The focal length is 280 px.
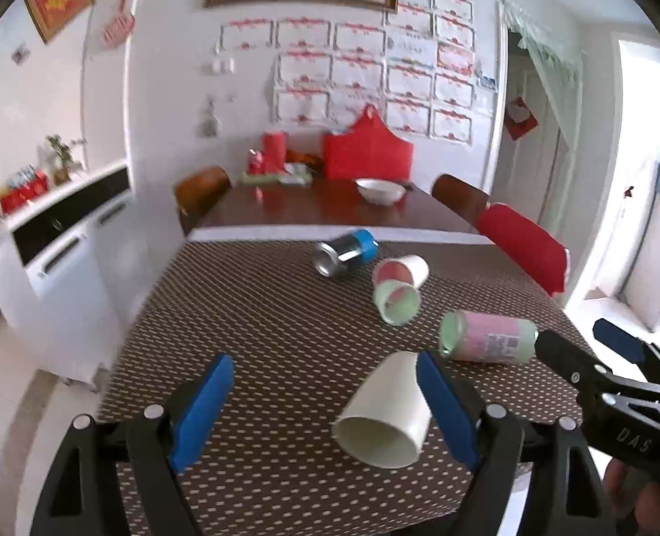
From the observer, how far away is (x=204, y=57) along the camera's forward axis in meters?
0.968

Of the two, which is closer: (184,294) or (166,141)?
(184,294)

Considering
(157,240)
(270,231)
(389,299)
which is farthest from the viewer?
(157,240)

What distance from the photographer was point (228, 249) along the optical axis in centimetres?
56.9

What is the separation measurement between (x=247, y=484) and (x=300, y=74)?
57.75 inches

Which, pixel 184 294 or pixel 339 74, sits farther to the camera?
pixel 339 74

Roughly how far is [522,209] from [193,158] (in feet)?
8.532

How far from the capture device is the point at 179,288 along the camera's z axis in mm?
435

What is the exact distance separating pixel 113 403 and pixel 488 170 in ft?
6.488

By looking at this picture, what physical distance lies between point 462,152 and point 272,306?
1.530 metres

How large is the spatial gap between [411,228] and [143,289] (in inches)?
61.35

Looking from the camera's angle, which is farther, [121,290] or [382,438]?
[121,290]

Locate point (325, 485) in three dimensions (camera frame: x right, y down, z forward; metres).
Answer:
(-0.002, 0.200, 0.199)

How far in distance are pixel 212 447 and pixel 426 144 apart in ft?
5.213

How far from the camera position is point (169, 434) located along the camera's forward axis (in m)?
0.060

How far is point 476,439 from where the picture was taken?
0.198 feet

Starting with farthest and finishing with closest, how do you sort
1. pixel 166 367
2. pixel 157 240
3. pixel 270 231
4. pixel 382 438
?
pixel 157 240, pixel 270 231, pixel 166 367, pixel 382 438

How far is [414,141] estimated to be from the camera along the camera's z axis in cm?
135.9

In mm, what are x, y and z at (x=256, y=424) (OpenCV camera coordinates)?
(-77, 164, 251)

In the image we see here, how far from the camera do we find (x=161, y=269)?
1536 mm

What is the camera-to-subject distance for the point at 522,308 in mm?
451

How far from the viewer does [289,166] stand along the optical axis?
120.5 centimetres

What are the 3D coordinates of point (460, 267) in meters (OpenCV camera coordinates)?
(0.297, -0.004, 0.583)
